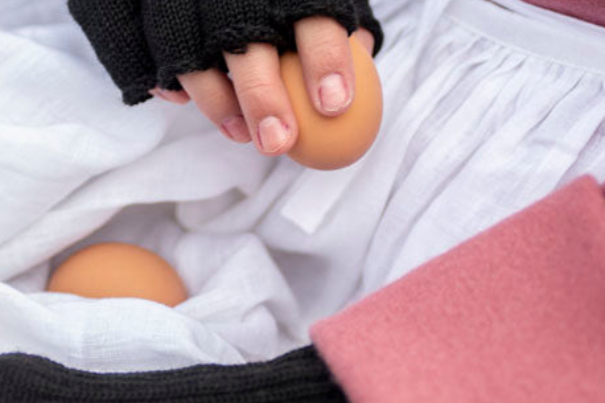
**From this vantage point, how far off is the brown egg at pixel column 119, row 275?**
Around 55.1 cm

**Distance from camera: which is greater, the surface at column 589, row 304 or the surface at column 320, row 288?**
The surface at column 320, row 288

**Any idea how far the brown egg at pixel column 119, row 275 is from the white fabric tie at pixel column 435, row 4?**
Around 17.5 cm

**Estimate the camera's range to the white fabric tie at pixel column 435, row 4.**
Around 56.3 cm

